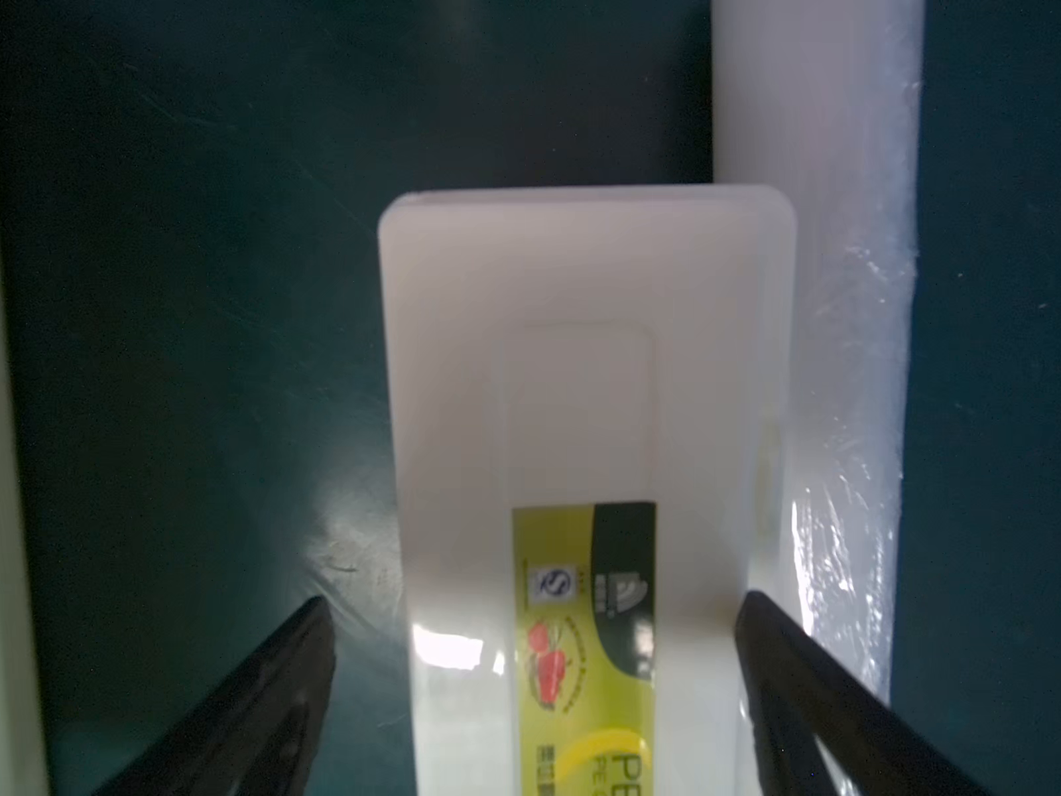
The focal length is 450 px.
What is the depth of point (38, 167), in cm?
16.3
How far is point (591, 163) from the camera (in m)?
0.171
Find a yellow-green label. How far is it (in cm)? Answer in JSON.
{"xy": [584, 548], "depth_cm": 9.4}
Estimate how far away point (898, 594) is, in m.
0.193
